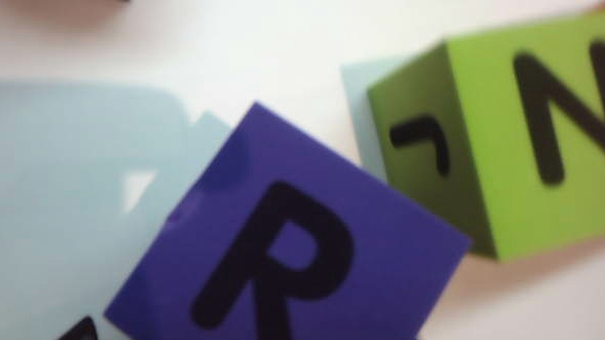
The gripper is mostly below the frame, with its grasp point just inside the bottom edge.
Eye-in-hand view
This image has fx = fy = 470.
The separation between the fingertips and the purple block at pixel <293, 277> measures 0.9 in.
